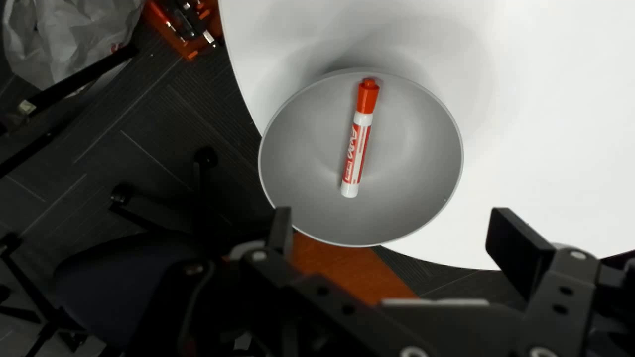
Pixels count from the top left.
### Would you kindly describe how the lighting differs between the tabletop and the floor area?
The white tabletop is brightly lit, while the floor area is quite dark.

### The spot at (38, 243) vs the spot at (550, 132), which is nearer the lens? Reply in plain English.
Of the spot at (38, 243) and the spot at (550, 132), the camera is closer to the spot at (550, 132).

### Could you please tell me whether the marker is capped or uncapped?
The marker is capped.

### Estimate how far from the lens the spot at (236, 207) is. (Unit: centimeters) Reply in plain English.
Along the camera's viewing axis, the spot at (236, 207) is 134.0 cm out.

### Of the bowl at (397, 169) and the spot at (8, 35), which is a longer way from the camera? Reply in plain English.
Of the two, the bowl at (397, 169) and the spot at (8, 35), the farther is the spot at (8, 35).

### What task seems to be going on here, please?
Possibly picking up or placing a marker

